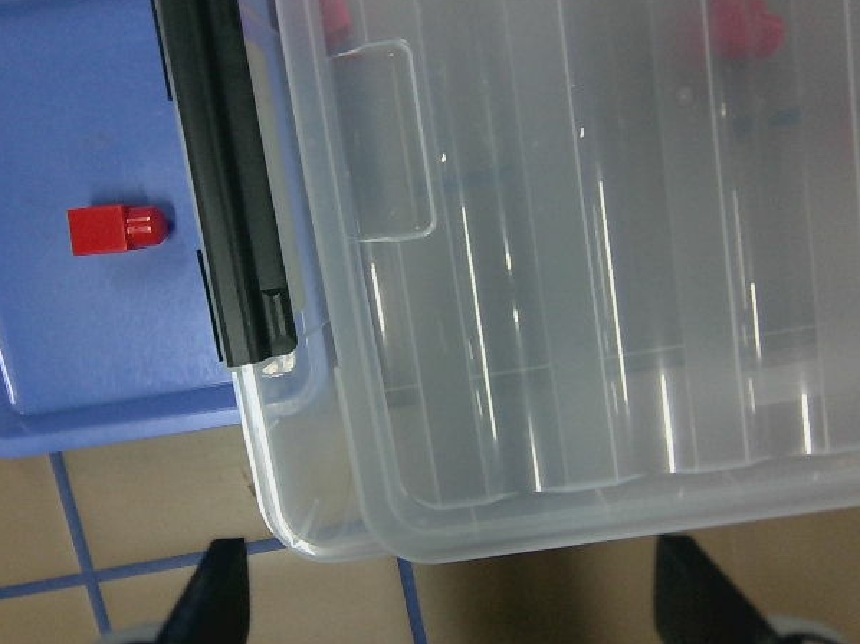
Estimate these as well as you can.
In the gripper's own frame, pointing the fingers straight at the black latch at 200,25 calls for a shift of 101 mm to the left and 165 mm up.
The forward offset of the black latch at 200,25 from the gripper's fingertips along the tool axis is 146 mm.
